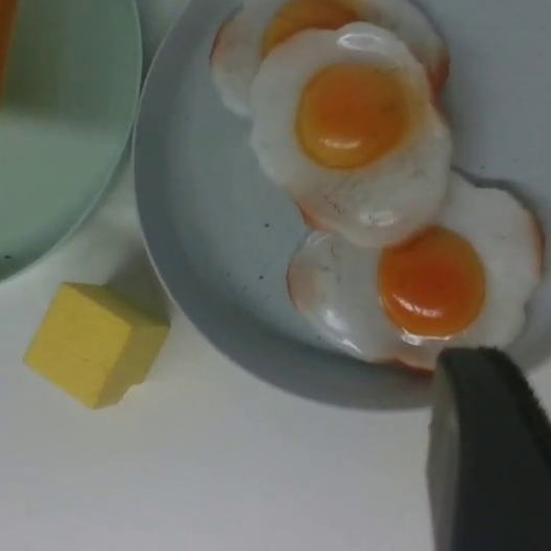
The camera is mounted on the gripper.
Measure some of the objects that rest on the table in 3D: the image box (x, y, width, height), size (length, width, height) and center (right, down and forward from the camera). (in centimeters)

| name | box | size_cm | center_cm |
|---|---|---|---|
| yellow block | [24, 283, 144, 125] | [3.9, 3.8, 3.6] | [-6.4, 2.5, 36.6] |

